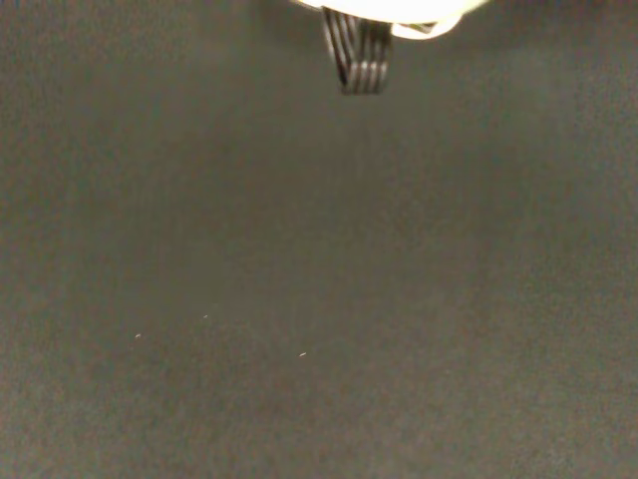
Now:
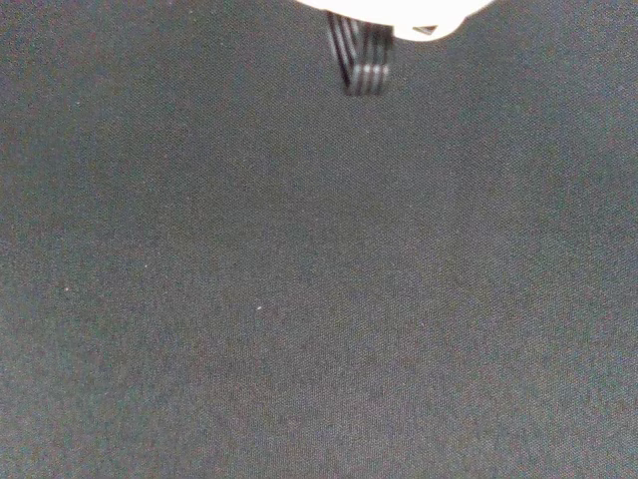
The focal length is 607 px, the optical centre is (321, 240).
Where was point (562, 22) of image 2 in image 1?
[562, 111]
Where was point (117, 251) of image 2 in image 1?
[180, 305]
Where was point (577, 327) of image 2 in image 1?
[586, 377]
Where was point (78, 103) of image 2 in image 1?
[152, 180]
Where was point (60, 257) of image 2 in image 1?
[131, 310]
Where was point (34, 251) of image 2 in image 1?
[110, 304]
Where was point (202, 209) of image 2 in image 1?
[253, 268]
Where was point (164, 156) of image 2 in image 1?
[223, 223]
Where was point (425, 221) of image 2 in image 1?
[446, 280]
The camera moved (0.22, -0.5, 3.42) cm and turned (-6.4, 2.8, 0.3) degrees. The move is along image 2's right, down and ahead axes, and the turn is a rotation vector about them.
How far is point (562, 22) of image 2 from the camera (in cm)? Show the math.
Match in image 1: (562, 111)
Lens distortion: small
Without the rotation = (562, 111) rotated by (6.4, -2.8, -0.3) degrees = (534, 40)
Parallax in x = 534 - 562 = -28 px
Pixels from centre = 534 - 321 = 213 px
Depth = (focal length * move right - pixels from centre * move ahead) / parallax = (607 * 0.22 - 213 * 3.42) / (-28) = (133.54 - 728.46) / (-28) = -594.92 / (-28) = 21.2 cm
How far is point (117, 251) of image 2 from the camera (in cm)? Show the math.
Match in image 1: (180, 305)
Lens distortion: small
Without the rotation = (180, 305) rotated by (6.4, -2.8, -0.3) degrees = (149, 238)
Parallax in x = 149 - 117 = 32 px
Pixels from centre = 149 - 321 = -172 px
Depth = (focal length * move right - pixels from centre * move ahead) / parallax = (607 * 0.22 - (-172) * 3.42) / 32 = (133.54 - (-588.24)) / 32 = 721.78 / 32 = 22.6 cm
